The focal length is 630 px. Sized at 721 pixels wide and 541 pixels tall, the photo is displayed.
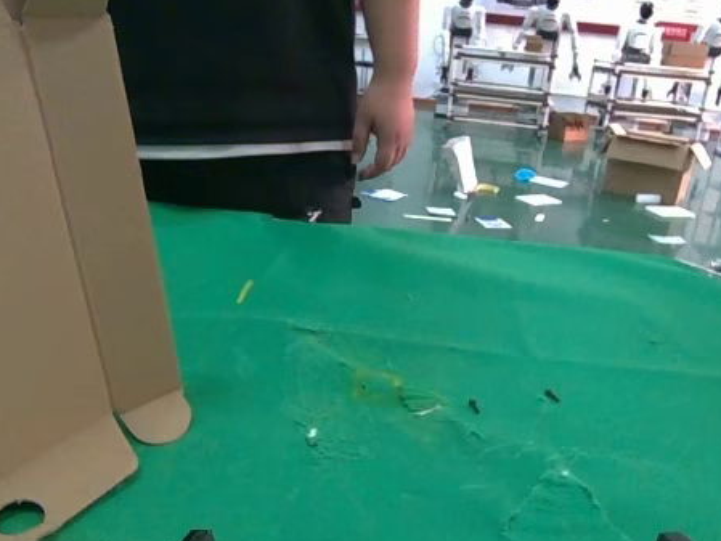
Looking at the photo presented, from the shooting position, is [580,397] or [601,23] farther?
[601,23]

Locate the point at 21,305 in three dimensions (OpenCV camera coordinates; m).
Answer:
(-0.178, 0.019, 0.336)

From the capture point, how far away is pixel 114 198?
1.231 feet

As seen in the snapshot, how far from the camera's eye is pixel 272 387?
1.527 ft

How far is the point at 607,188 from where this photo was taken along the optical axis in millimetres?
4071

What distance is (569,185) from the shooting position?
407.4cm

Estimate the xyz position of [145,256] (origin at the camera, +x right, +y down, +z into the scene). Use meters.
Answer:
(-0.134, -0.009, 0.396)

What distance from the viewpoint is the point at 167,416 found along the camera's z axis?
1.361 feet

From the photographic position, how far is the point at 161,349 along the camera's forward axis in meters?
0.417

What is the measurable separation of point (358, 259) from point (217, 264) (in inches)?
6.04

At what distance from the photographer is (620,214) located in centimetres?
357.7

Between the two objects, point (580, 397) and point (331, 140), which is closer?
point (580, 397)

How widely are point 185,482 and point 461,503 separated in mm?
159

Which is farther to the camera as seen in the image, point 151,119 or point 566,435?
point 151,119

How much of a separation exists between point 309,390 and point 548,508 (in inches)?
7.37

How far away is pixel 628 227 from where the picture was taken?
3.395m

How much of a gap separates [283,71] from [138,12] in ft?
0.601

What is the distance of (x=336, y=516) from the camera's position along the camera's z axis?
34.1cm

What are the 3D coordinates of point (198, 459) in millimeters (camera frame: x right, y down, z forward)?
(-98, 114, 380)

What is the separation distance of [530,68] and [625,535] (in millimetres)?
5364

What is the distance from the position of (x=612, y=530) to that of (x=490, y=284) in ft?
1.126

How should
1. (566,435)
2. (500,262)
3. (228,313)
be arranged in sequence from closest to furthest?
(566,435) → (228,313) → (500,262)

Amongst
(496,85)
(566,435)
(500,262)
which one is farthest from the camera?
(496,85)
